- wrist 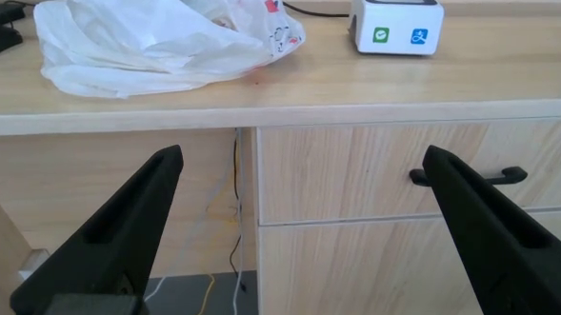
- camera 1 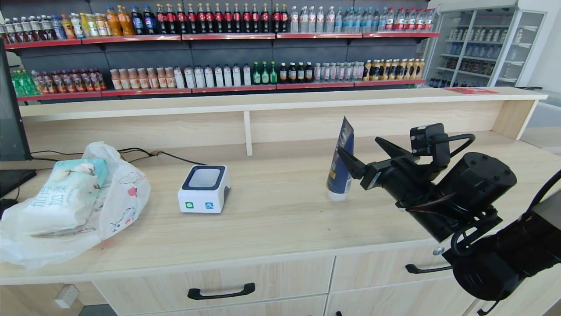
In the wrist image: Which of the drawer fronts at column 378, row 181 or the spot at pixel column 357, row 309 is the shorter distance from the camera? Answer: the drawer fronts at column 378, row 181
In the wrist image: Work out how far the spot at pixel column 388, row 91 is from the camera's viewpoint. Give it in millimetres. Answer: approx. 306mm
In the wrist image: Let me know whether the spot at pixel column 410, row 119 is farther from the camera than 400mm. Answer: no
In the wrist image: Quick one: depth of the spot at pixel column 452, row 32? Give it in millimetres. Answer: approx. 435mm
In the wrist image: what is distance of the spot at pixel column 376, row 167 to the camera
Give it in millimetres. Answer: approx. 341mm
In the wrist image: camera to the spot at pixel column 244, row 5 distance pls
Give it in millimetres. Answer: approx. 355mm
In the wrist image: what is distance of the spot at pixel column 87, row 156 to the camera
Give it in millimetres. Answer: approx. 814mm
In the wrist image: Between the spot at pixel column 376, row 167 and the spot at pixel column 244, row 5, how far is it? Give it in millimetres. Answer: approx. 237mm
